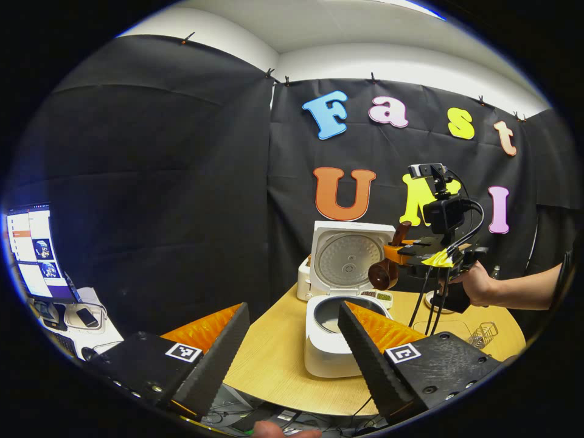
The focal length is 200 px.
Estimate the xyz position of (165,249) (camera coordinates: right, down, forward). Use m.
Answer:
(-0.476, 0.128, 0.610)

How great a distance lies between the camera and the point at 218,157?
0.757 m

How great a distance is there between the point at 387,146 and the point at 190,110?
93.2 centimetres

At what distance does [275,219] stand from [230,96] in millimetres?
768

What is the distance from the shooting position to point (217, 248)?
80.1 cm

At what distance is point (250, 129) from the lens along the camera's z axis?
2.842 feet

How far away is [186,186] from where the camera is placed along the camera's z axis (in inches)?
26.01

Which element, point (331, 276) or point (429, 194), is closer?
point (331, 276)

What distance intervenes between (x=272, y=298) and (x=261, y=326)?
1.997 feet

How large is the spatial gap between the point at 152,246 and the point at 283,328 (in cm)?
55.7

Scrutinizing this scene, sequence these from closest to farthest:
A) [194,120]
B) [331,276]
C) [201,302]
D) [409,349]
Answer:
[409,349]
[331,276]
[194,120]
[201,302]

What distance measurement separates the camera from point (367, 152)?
34.40 inches

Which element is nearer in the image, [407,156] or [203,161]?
[203,161]

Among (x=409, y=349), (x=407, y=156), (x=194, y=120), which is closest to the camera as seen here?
(x=409, y=349)

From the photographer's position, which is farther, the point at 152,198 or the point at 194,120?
the point at 194,120

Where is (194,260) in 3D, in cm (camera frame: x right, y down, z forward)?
(-40.4, 18.9, 71.2)

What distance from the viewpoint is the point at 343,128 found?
0.894 meters

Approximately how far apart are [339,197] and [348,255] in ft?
1.672

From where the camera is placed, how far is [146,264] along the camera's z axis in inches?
21.48

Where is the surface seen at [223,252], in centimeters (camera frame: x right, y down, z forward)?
(-31.1, 17.2, 82.9)

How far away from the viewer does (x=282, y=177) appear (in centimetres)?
99.8

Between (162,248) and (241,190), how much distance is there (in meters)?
0.461

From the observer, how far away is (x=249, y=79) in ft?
2.540
